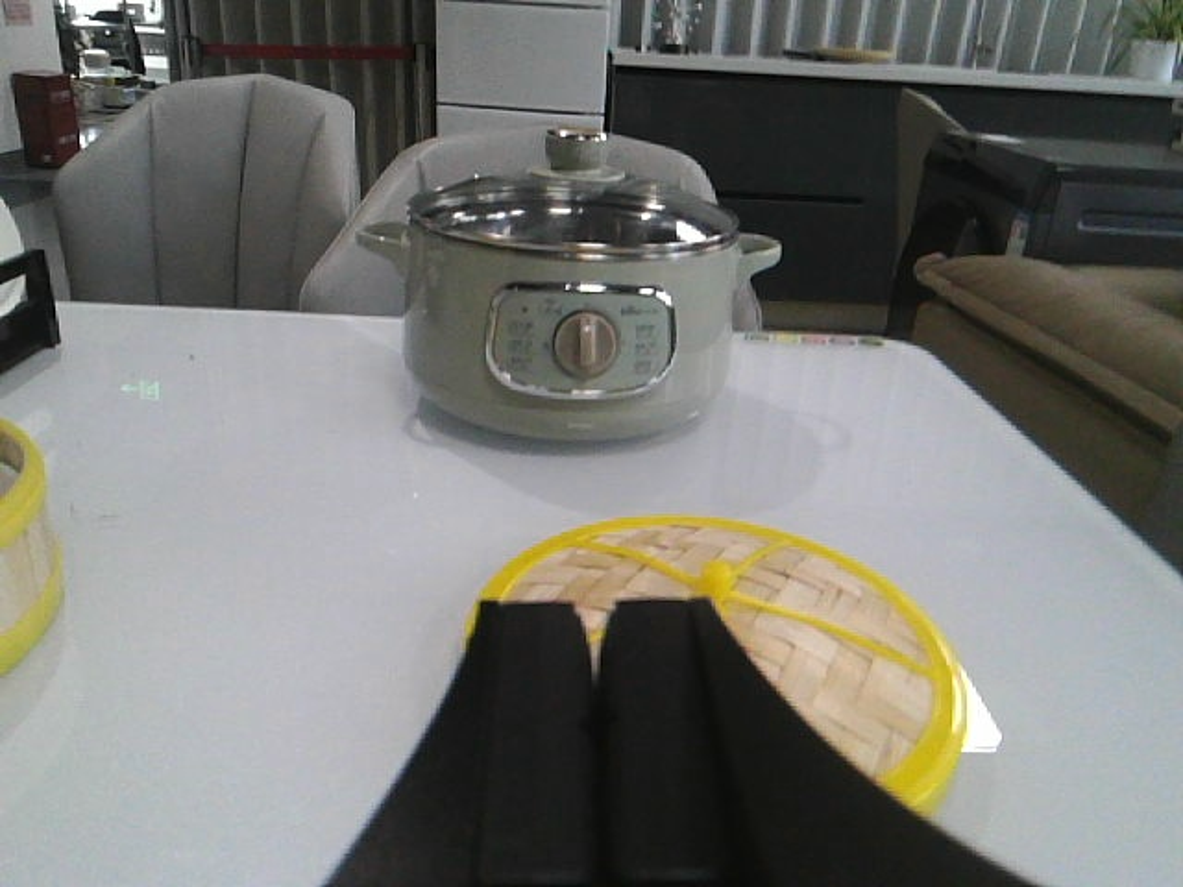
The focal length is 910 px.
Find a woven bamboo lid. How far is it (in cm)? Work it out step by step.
Position in the image: (832, 632)
Edges: (567, 532), (964, 722)
Size in the image = √((964 − 567)² + (722 − 532)²) = 440 px
True size ≈ 20.8 cm
Distance from the camera = focal length × true size / size in the image = 910 × 20.8 / 440 = 43.0 cm
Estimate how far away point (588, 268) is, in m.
0.560
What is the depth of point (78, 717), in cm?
37.0
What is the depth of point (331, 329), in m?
0.837
